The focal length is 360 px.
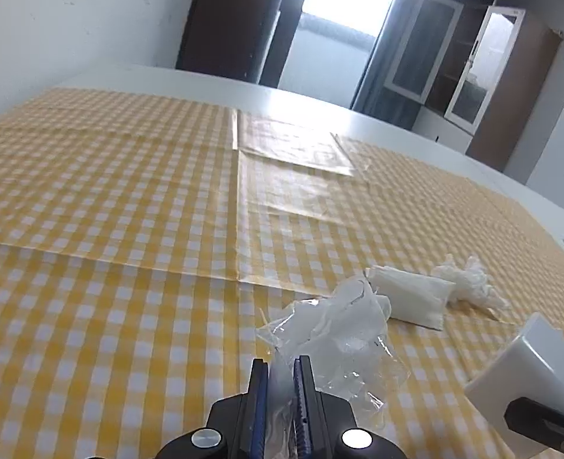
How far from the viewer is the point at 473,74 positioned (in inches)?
92.35

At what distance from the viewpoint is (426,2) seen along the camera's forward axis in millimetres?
2649

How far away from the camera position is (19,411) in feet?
0.431

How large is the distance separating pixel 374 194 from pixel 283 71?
3.137 metres

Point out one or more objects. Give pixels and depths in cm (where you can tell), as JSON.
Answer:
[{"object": "crumpled clear plastic wrapper", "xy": [334, 330]}, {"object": "yellow checked tablecloth", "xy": [40, 248], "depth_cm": 23.5}]

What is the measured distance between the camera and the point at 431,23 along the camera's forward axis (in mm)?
2715

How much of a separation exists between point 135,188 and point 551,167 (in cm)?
274.0

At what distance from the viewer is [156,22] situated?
1389mm

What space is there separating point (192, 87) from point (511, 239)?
74.9 centimetres

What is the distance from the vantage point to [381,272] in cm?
29.2

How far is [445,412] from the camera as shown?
21.2 cm

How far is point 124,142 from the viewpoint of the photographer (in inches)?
17.07

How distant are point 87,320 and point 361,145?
2.121 feet

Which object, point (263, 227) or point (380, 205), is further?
point (380, 205)

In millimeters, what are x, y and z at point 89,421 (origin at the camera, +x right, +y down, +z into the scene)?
(-98, 93, 144)

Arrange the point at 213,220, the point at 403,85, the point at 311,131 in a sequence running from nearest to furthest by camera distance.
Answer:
1. the point at 213,220
2. the point at 311,131
3. the point at 403,85

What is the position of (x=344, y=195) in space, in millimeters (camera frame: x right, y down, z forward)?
(82, -45, 472)

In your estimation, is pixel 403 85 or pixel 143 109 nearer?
pixel 143 109
